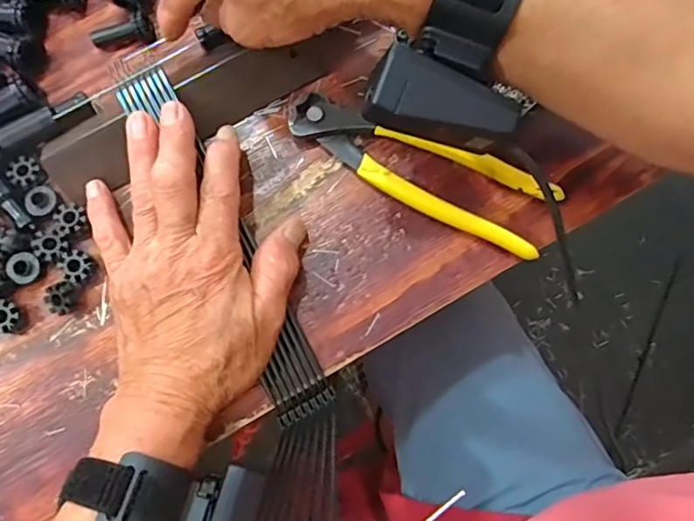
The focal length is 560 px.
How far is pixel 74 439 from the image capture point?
32.2cm

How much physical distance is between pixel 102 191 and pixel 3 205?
0.196ft

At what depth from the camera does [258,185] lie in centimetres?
34.5

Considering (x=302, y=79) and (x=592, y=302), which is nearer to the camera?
(x=302, y=79)

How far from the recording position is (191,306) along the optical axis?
0.29m

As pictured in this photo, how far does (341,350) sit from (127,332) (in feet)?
0.39

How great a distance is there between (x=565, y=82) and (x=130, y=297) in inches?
9.53

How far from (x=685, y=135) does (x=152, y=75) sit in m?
0.28

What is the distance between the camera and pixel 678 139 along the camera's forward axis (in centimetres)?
24.2

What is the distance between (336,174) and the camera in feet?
1.14

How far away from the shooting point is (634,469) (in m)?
0.99

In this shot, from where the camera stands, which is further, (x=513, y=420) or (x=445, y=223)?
(x=513, y=420)

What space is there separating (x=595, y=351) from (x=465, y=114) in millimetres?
886

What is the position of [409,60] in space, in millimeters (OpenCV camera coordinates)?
(28, -89, 250)

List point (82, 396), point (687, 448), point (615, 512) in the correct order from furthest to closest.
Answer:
point (687, 448), point (82, 396), point (615, 512)

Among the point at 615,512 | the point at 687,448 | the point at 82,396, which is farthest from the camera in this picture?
the point at 687,448

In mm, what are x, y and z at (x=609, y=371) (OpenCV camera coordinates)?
(473, 199, 1012)

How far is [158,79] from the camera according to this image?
325 millimetres

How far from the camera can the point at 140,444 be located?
0.866 ft

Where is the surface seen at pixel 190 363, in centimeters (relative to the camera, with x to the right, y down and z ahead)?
(-8.0, 5.2, 28.6)

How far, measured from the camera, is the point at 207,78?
0.34m

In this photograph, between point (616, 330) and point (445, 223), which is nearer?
point (445, 223)

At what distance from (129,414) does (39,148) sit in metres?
0.18
